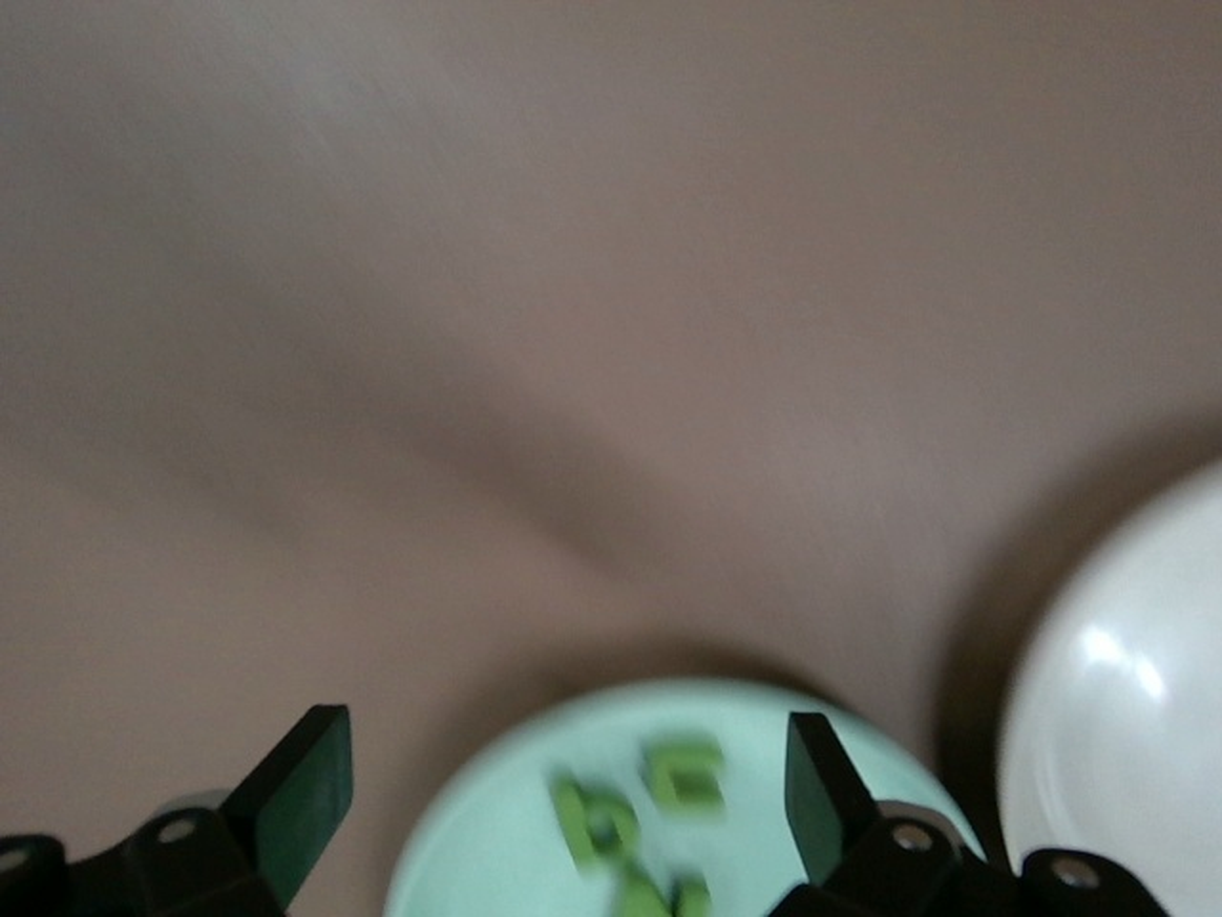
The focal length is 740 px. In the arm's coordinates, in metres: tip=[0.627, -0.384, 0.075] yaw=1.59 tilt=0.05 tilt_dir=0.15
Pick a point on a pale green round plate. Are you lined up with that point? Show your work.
Pale green round plate: pixel (489, 851)
Spot straight below the gripper: (583, 626)
Offset right in the picture ~ -0.032 m
Offset up in the picture ~ -0.074 m
Picture right, in the arm's axes = (cos(yaw), sin(yaw)) = (cos(1.59), sin(1.59)) = (-0.019, 1.000)
Picture up, in the arm's axes = (-sin(yaw), cos(yaw)) = (-1.000, -0.019)
Move = offset right * picture right + offset up * picture up = -0.032 * (-0.019, 1.000) + (-0.074) * (-1.000, -0.019) = (0.075, -0.031) m
Goal = tip + move = (0.627, -0.384) + (0.075, -0.031) = (0.702, -0.415) m
Length of the move = sqrt(0.075**2 + (-0.031)**2) = 0.081 m
Lined up (within 0.02 m)? 0.081 >= 0.02, so no
